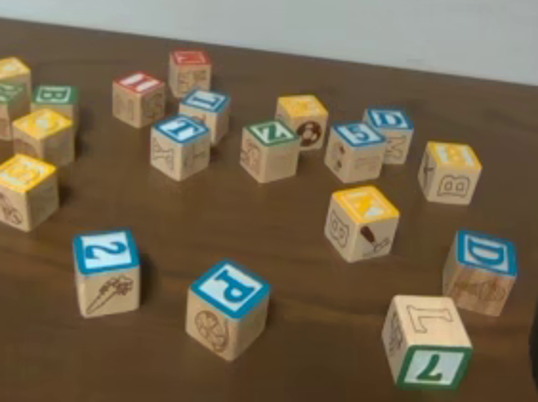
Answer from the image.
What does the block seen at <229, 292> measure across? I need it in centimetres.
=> ~4.0 centimetres
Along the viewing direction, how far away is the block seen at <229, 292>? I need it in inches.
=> ~11.6 inches
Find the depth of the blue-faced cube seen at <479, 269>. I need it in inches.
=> ~12.7 inches
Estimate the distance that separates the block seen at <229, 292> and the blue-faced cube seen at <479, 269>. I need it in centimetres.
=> ~13.5 centimetres
